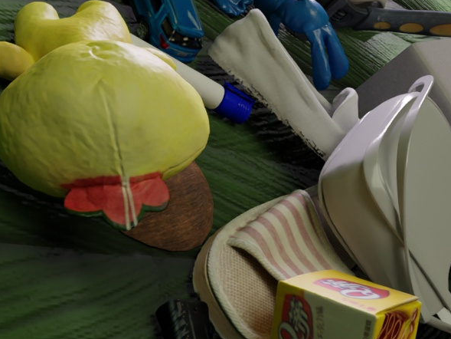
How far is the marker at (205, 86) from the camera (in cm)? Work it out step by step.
Edge pixels: (132, 40), (253, 107)
Actual span across the view ≈ 11.6 cm
Span in pixels = √((253 − 132)² + (107 − 40)²) = 138 px
Focal length ≈ 700 px
Depth = focal length × actual span ÷ span in pixels = 700 × 11.6 ÷ 138 = 58.8 cm
